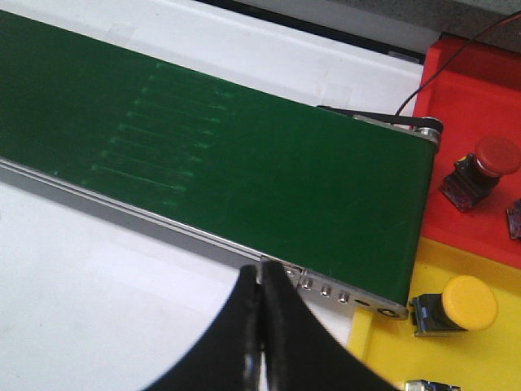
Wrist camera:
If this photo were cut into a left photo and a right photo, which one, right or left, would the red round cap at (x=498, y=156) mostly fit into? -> Right
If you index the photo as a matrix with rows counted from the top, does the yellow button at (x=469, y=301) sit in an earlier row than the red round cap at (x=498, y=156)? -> No
